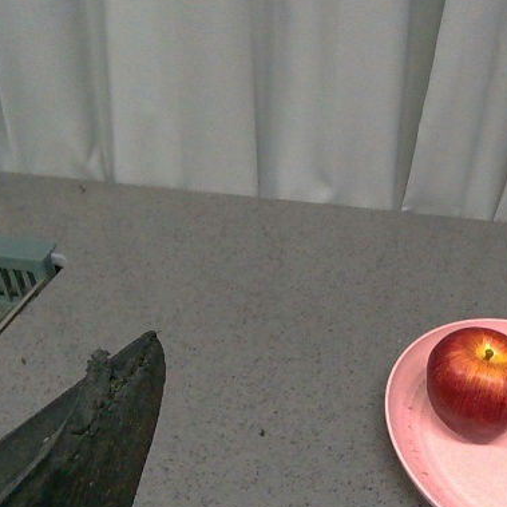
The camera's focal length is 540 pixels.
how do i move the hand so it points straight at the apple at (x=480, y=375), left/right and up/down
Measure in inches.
Move 3.8 inches right and 7.8 inches down to align with the apple at (x=480, y=375).
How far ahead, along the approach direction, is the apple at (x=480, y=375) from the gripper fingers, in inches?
8.2 inches ahead.
